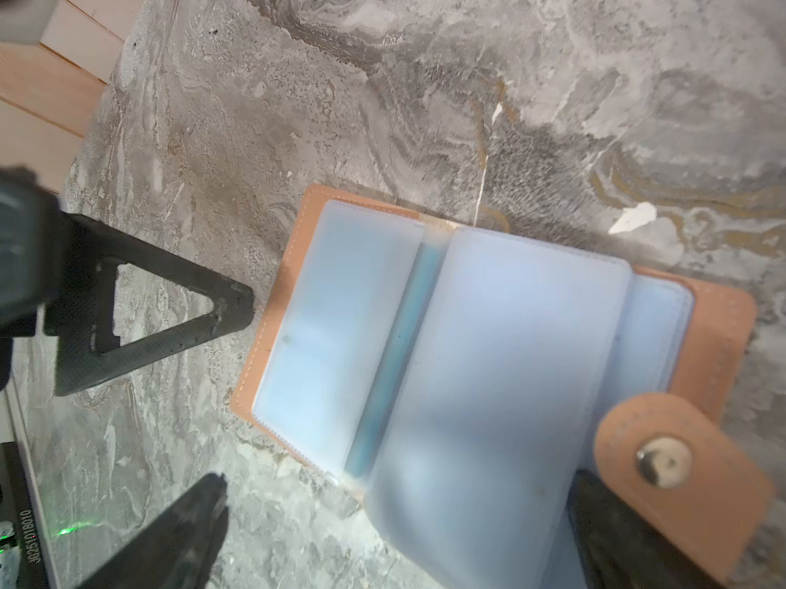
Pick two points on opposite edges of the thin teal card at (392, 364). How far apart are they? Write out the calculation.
Physical size ≈ 8.4 cm
Edges: (355, 475), (437, 235)
Size in pixels = sqrt((437 - 355)^2 + (475 - 235)^2) = 254 px
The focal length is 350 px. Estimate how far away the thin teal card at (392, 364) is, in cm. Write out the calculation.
Distance from the camera = focal length * physical size / size in pixels = 350 * 8.4 / 254 = 11.6 cm
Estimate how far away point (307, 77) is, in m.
0.200
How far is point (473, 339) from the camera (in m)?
0.107
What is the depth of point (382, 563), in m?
0.126
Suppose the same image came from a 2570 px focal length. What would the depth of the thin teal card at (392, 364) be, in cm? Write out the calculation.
Distance from the camera = focal length * physical size / size in pixels = 2570 * 8.4 / 254 = 85.0 cm
